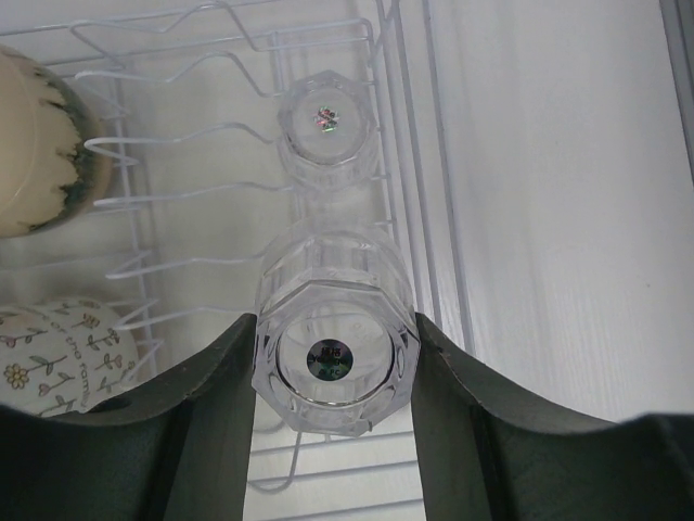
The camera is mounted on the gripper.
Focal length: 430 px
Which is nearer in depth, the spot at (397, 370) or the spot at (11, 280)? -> The spot at (397, 370).
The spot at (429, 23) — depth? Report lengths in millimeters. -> Around 299 millimetres.
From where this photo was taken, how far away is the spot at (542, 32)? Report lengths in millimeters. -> Around 299 millimetres.
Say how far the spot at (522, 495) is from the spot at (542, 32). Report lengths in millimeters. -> Around 331 millimetres.
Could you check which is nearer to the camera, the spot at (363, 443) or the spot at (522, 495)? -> The spot at (522, 495).
